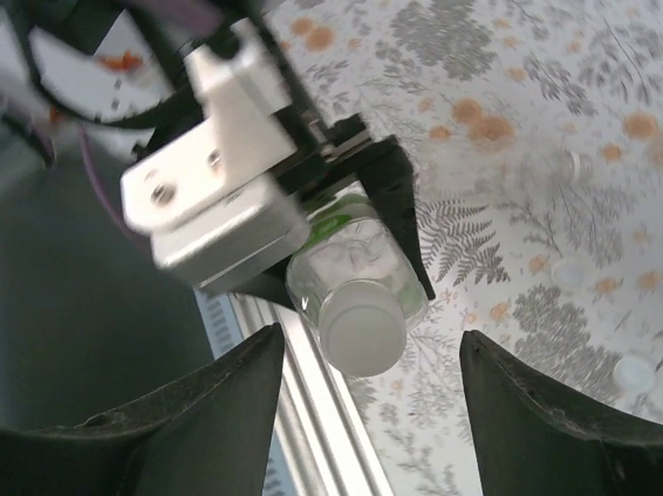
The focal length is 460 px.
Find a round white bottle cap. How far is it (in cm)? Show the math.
Location: (634, 373)
Edge pixels: (634, 356), (634, 391)
Apparent size = 391 - 356 = 35 px
True size ≈ 2.9 cm
Depth = focal length × true size / apparent size = 460 × 2.9 / 35 = 38.1 cm
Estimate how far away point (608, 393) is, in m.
0.388
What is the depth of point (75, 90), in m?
0.381
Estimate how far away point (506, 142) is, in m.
0.484
